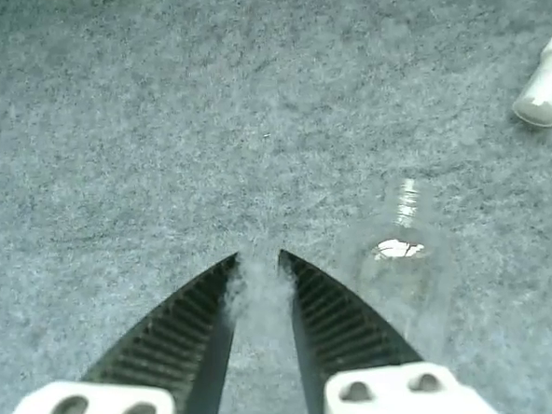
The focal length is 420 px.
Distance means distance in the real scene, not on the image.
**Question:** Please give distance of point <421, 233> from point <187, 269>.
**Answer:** roughly 10.8 cm

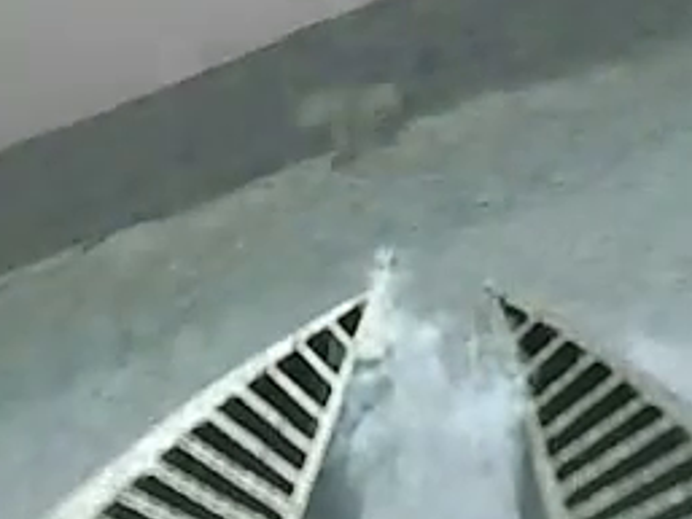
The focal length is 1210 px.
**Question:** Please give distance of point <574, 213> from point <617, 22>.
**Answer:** roughly 9.2 cm

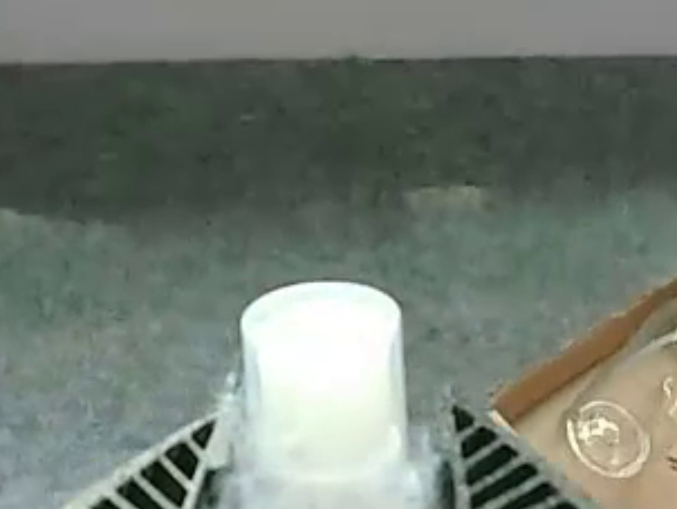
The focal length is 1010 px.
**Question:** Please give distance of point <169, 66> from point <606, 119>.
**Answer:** roughly 24.2 cm

